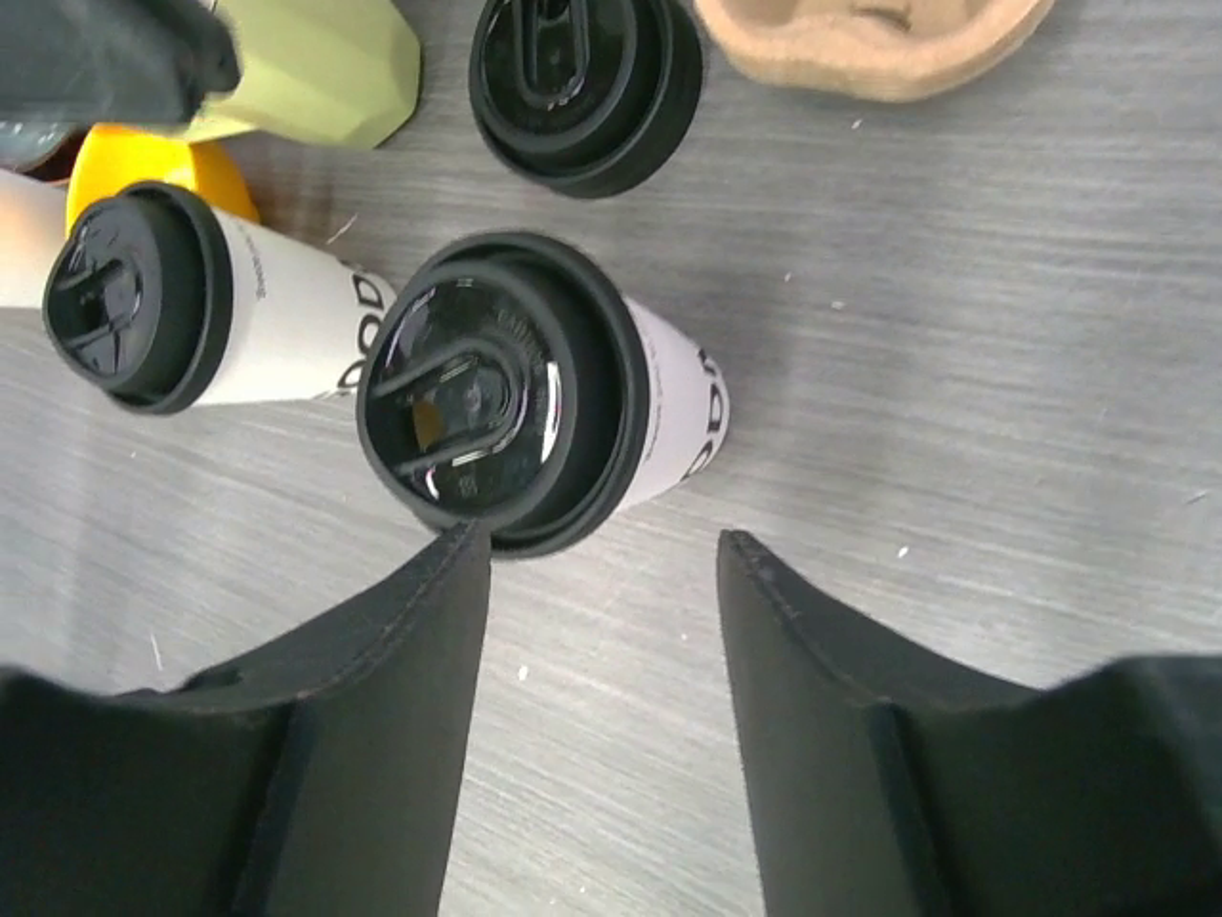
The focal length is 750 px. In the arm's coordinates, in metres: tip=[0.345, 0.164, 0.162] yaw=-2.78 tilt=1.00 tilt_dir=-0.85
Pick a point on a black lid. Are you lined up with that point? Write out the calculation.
Black lid: pixel (583, 85)
Going straight down, the gripper lands at: (794, 517)
Error right in the picture ≈ -0.064 m
Error up in the picture ≈ 0.157 m
Picture right, in the arm's axes = (cos(yaw), sin(yaw)) = (cos(-2.78), sin(-2.78)) = (-0.935, -0.354)
Picture up, in the arm's axes = (-sin(yaw), cos(yaw)) = (0.354, -0.935)
Move = error right * picture right + error up * picture up = -0.064 * (-0.935, -0.354) + 0.157 * (0.354, -0.935) = (0.115, -0.124) m
New position = tip + move = (0.345, 0.164) + (0.115, -0.124) = (0.460, 0.040) m
Length of the move = sqrt(0.115^2 + (-0.124)^2) = 0.169 m
Lined up (within 0.02 m)? 0.169 >= 0.02, so no
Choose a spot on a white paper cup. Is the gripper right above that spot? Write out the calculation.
White paper cup: pixel (180, 304)
Going straight down, the gripper lands at: (794, 517)
Error right in the picture ≈ -0.184 m
Error up in the picture ≈ 0.074 m
Picture right, in the arm's axes = (cos(yaw), sin(yaw)) = (cos(-2.78), sin(-2.78)) = (-0.935, -0.354)
Picture up, in the arm's axes = (-sin(yaw), cos(yaw)) = (0.354, -0.935)
Move = error right * picture right + error up * picture up = -0.184 * (-0.935, -0.354) + 0.074 * (0.354, -0.935) = (0.198, -0.004) m
New position = tip + move = (0.345, 0.164) + (0.198, -0.004) = (0.543, 0.160) m
Length of the move = sqrt(0.198^2 + (-0.004)^2) = 0.198 m
Lined up (within 0.02 m)? 0.198 >= 0.02, so no
